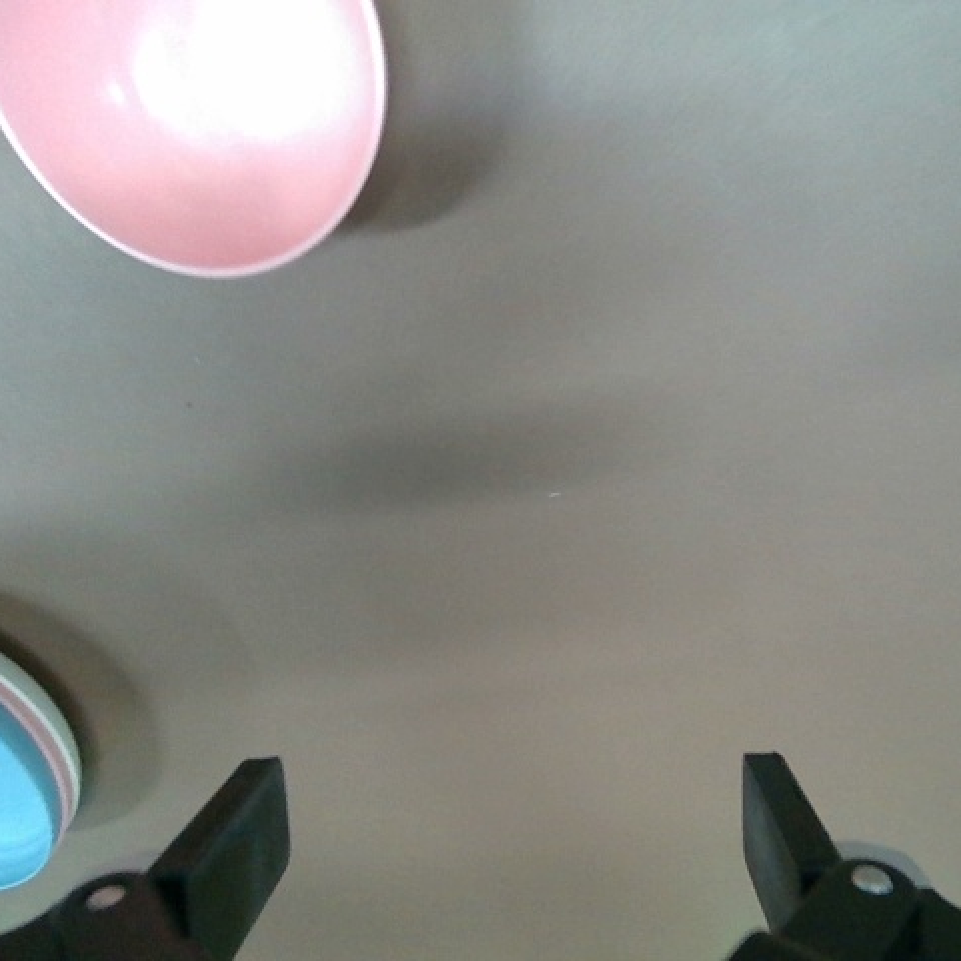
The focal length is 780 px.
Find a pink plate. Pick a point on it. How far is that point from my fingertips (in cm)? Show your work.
Where the fingertips would meet: pixel (518, 765), depth ≈ 16.4 cm
Pink plate: pixel (207, 131), depth ≈ 30.6 cm
Ahead = object depth − fingertip depth = 30.6 − 16.4 = 14.2 cm
Right of the fingertips ≈ -13.4 cm
Down from the fingertips ≈ -20.0 cm
Distance = √(ahead² + right² + down²) = √(14.2² + (-13.4)² + (-20.0)²) = 27.9 cm
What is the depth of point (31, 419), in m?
0.381
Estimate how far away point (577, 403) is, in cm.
35.4
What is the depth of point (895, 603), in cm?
38.9
